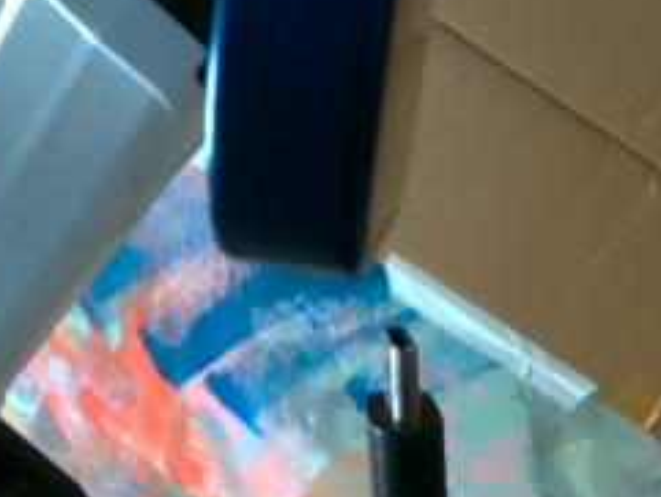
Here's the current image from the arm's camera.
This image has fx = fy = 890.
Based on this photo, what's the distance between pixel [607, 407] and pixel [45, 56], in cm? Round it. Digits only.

74

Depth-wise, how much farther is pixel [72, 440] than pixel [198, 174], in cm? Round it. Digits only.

20

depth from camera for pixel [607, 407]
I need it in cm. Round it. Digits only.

85

